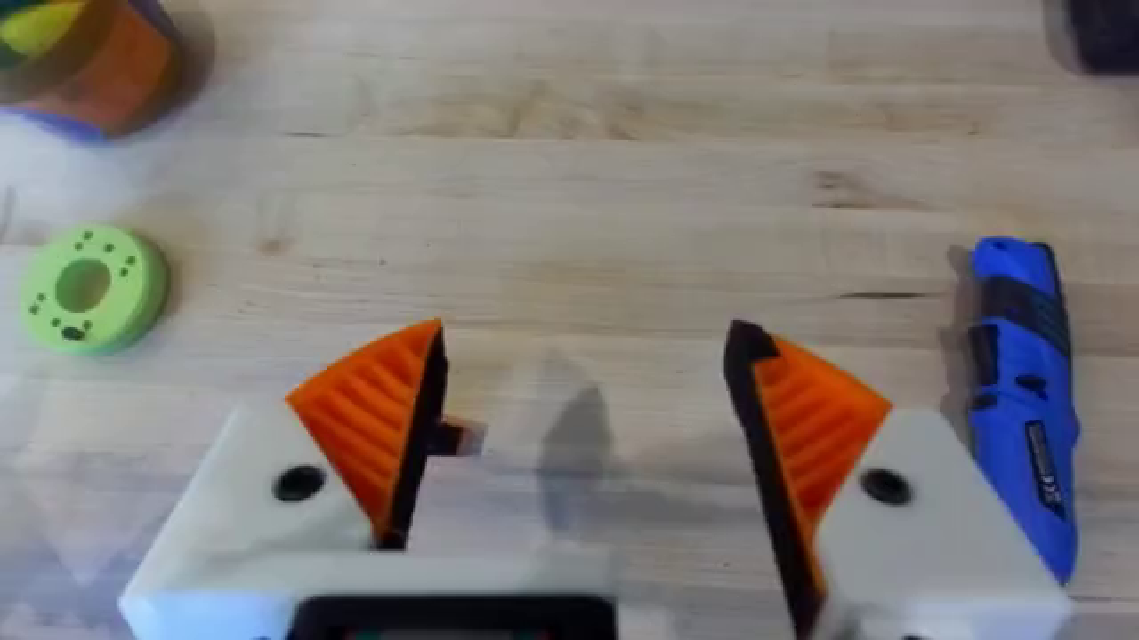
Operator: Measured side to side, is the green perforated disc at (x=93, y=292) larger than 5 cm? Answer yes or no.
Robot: yes
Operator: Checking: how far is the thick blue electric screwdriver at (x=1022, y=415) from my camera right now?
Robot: Approximately 35.2 cm.
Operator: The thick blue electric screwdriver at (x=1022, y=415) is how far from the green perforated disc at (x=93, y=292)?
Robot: Looks like 58.1 cm.
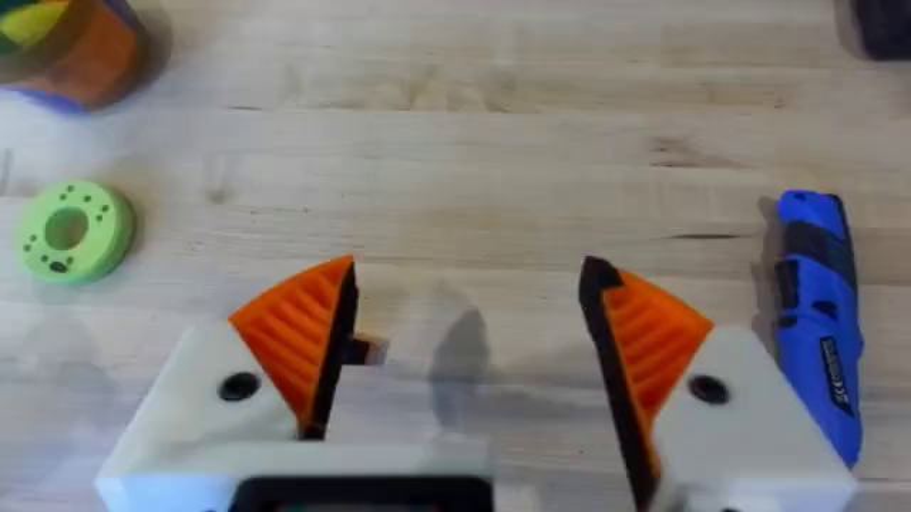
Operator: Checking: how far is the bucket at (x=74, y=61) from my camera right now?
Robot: Approximately 40.6 cm.
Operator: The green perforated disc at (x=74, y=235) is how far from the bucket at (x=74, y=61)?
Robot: Looks like 14.2 cm.
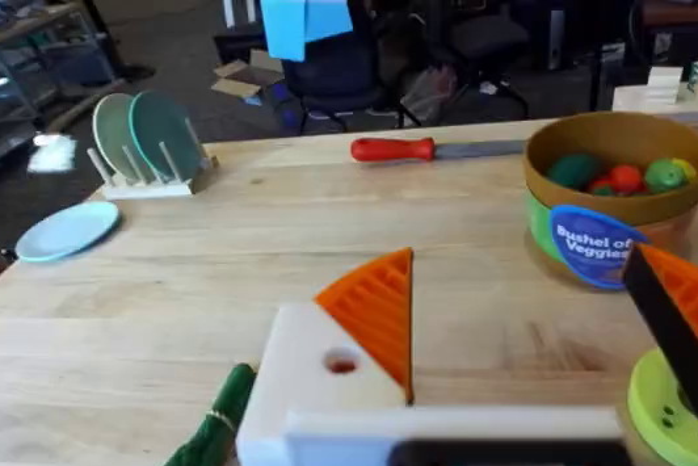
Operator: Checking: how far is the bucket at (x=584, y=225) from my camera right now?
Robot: Approximately 34.6 cm.
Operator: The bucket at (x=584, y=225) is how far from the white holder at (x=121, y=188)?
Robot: Looks like 58.7 cm.
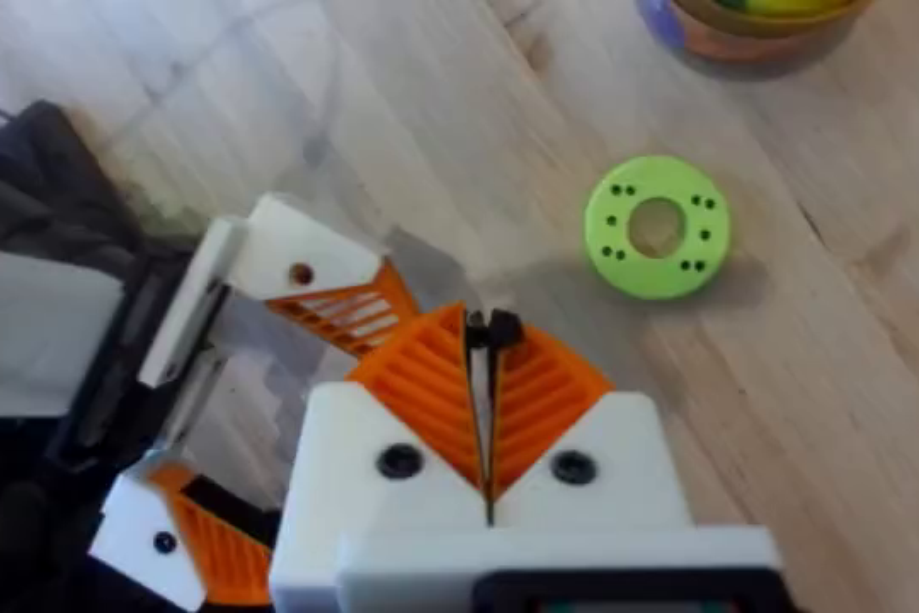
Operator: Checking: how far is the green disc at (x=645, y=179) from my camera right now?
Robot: Approximately 38.3 cm.
